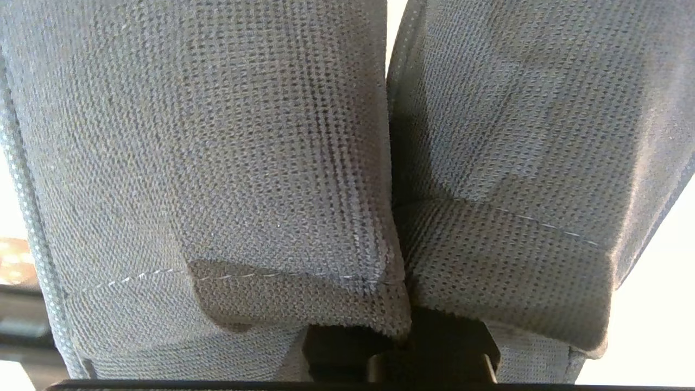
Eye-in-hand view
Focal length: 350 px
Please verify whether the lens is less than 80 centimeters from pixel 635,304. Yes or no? yes
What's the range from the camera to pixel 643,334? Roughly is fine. about 48 centimeters
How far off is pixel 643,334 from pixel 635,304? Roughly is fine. about 6 centimeters
